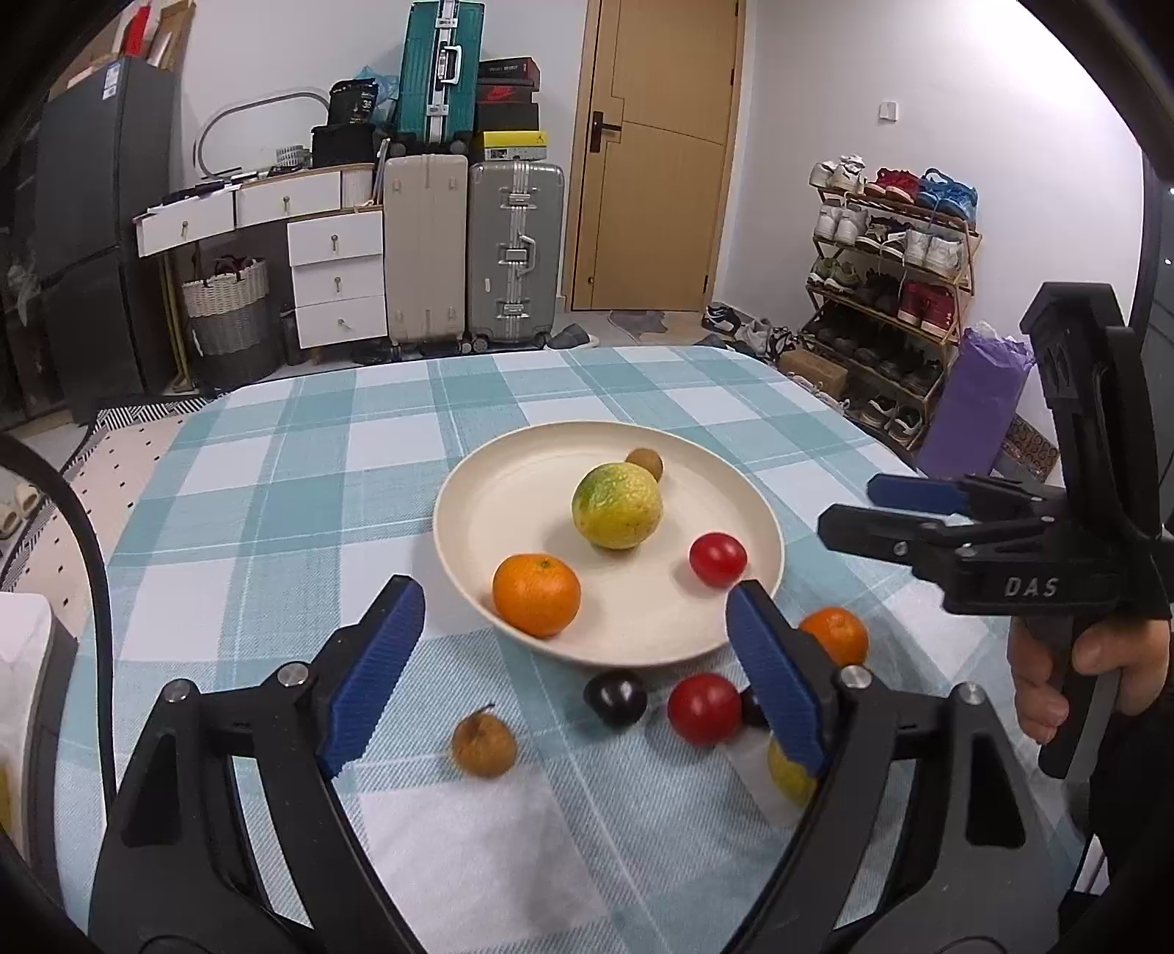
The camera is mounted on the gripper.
Seen from the camera, which is farther off, the yellow-green citrus located at <616, 507> or the cream plate located at <506, 478>?
The cream plate.
How wide is the yellow-green citrus located at <616, 507> where the fingers would close on it? No need to be exact.
Roughly 0.06 m.
Quick one: the shoe rack located at <888, 294> or the red tomato located at <717, 560>, which is farther out from the camera?
The shoe rack.
How far is the red tomato located at <717, 560> from the shoe rack located at <888, 294>? No need to be exact.
Roughly 2.01 m.
